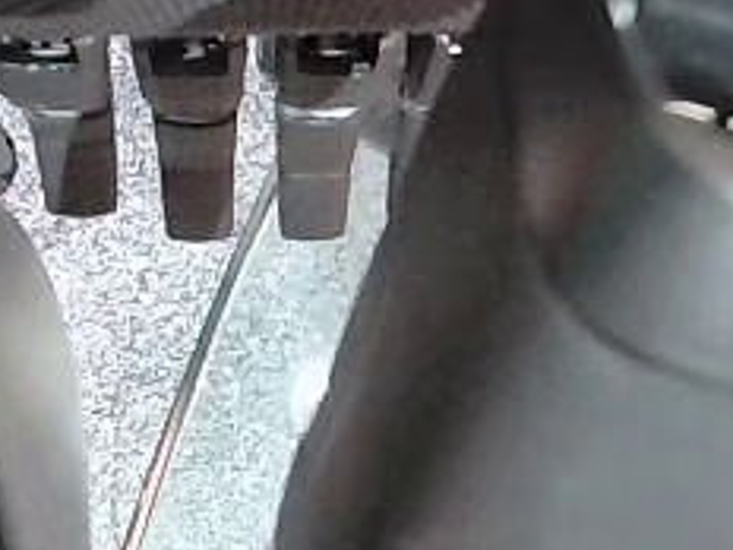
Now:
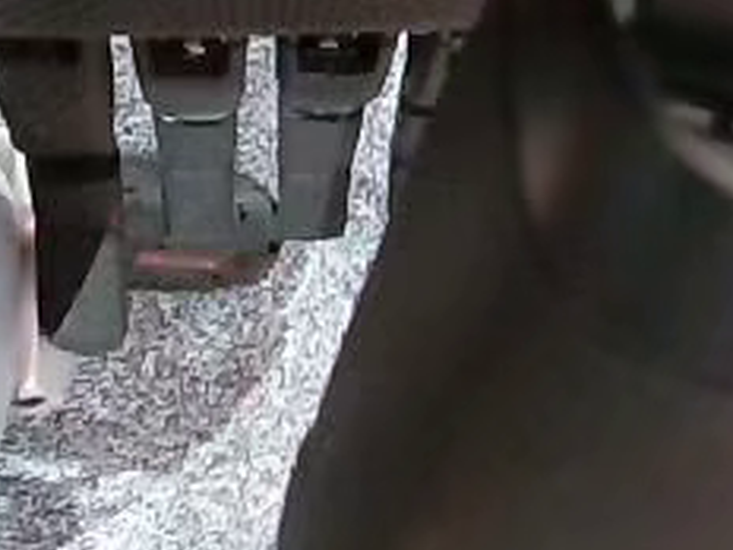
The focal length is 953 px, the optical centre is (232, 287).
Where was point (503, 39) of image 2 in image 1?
on the gripper
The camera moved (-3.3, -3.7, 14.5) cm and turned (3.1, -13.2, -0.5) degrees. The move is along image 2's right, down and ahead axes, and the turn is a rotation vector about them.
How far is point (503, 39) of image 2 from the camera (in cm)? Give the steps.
In image 1: it moves with the camera, so can't triangulate
Depth by eye ≈ 6.0 cm
